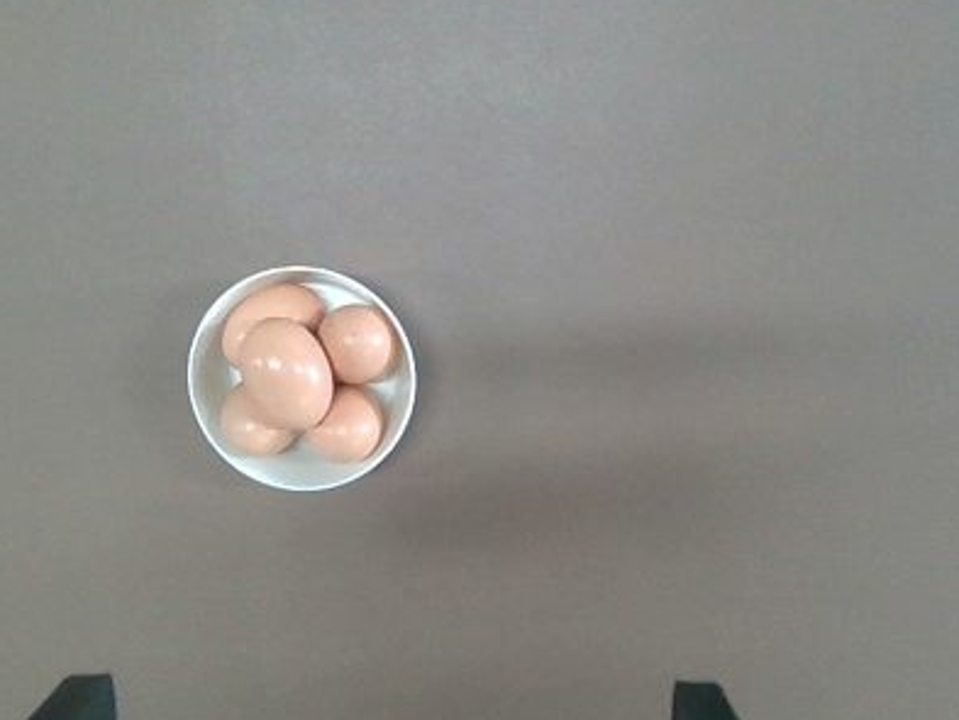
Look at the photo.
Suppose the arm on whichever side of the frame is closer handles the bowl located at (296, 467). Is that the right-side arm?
no
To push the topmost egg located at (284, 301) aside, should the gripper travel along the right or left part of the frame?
left
